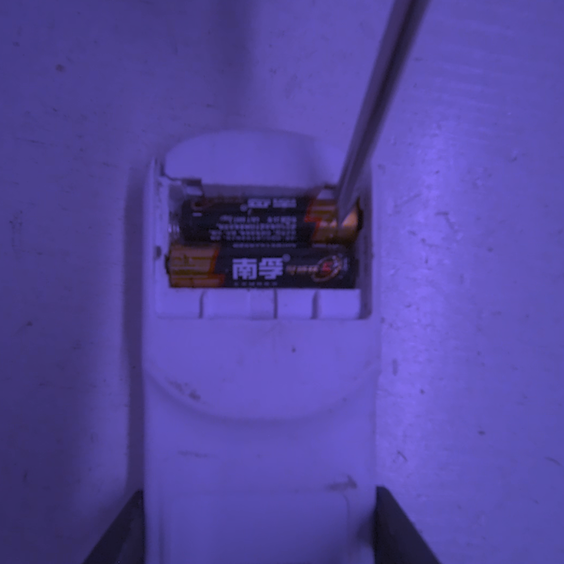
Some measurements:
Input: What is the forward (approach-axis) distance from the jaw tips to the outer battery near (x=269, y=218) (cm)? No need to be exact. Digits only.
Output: 3
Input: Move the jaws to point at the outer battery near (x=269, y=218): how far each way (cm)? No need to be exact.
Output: 1 right / 7 up
